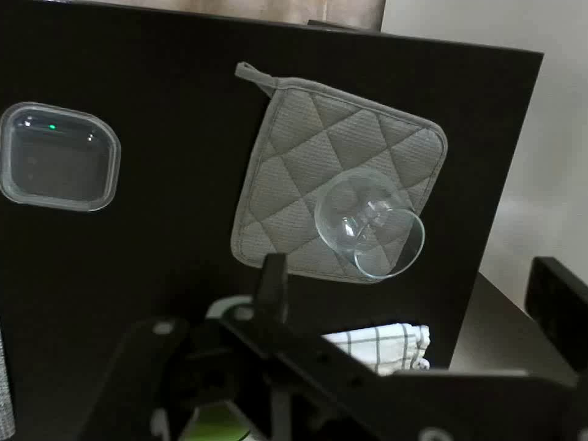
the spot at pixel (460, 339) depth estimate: 71.9 centimeters
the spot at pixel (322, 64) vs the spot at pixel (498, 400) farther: the spot at pixel (322, 64)
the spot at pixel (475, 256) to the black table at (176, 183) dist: 38.5 centimeters
